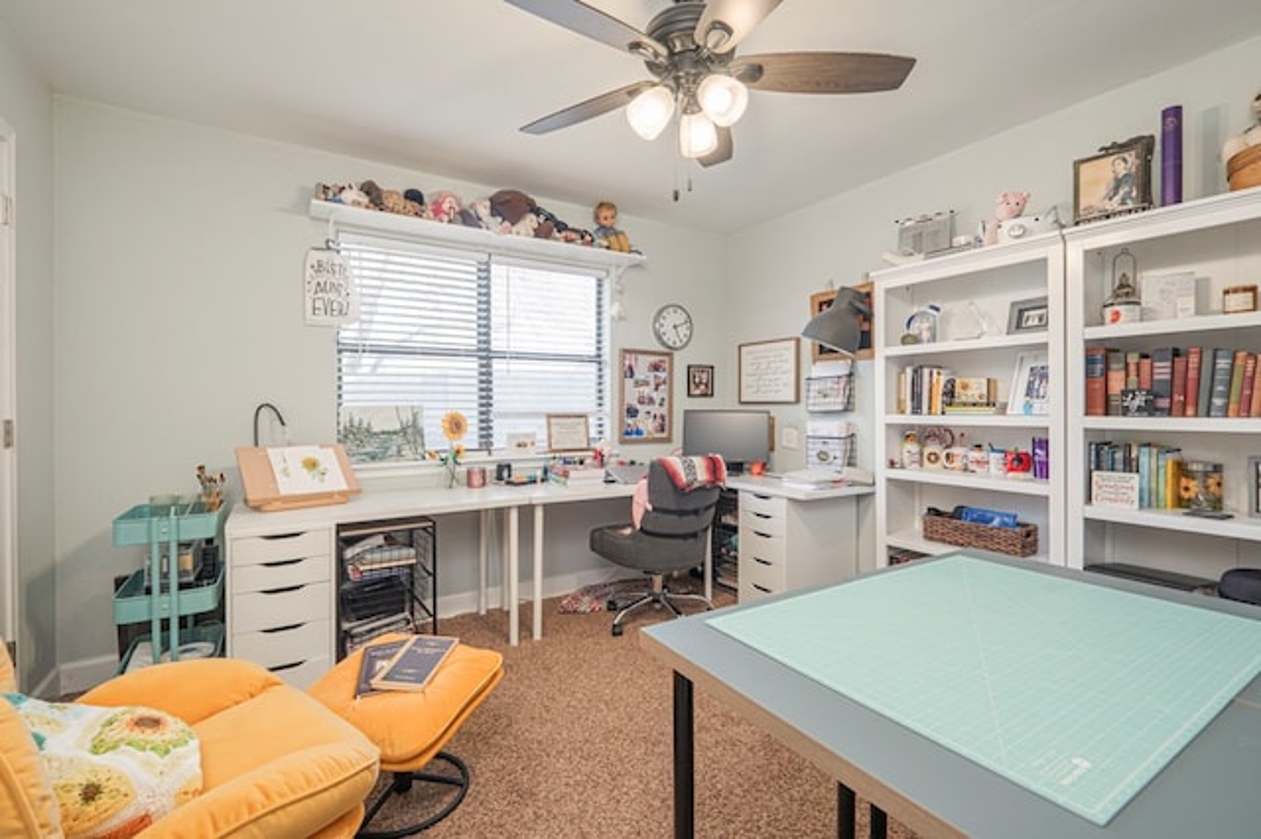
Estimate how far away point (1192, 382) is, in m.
1.99
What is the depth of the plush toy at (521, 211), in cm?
320.3
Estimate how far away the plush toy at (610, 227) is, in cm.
354.1
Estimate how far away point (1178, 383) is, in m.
2.02
